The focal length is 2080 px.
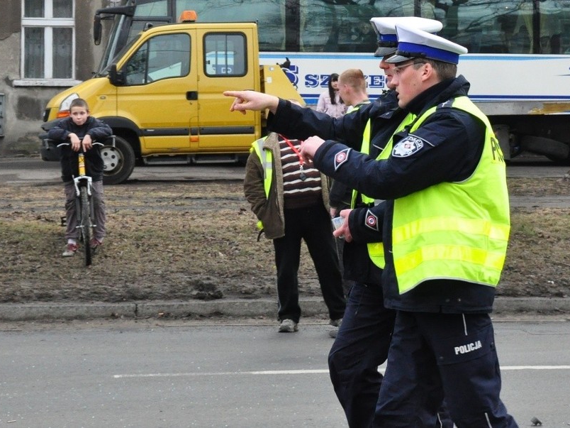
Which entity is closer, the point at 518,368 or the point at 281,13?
the point at 518,368

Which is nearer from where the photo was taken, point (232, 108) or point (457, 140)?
point (457, 140)

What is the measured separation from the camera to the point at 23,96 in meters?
45.9

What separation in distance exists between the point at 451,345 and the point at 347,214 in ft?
4.90

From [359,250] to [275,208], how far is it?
6.62 metres

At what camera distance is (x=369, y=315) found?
882cm

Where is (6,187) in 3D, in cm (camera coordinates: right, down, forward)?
(-410, -39, 3051)

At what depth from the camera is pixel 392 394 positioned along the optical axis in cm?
769

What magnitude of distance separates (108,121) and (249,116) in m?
2.34

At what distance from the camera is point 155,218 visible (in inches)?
923

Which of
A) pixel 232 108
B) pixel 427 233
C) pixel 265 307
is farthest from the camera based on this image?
pixel 265 307

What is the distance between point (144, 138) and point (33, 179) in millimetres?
2510

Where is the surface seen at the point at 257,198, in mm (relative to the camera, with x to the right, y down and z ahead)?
(-209, -119, 15882)

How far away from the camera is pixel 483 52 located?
1525 inches

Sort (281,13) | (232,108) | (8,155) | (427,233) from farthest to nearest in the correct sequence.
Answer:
(8,155) > (281,13) > (232,108) > (427,233)

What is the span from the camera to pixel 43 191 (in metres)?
29.5

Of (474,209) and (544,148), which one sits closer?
(474,209)

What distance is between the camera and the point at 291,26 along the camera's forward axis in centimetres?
3778

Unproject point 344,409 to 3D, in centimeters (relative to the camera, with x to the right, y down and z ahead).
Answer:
(26, 84, 896)

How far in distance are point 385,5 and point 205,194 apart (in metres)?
10.3

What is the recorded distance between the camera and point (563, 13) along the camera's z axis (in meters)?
39.3

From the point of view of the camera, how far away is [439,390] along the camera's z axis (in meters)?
7.79

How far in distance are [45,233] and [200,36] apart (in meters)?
11.4
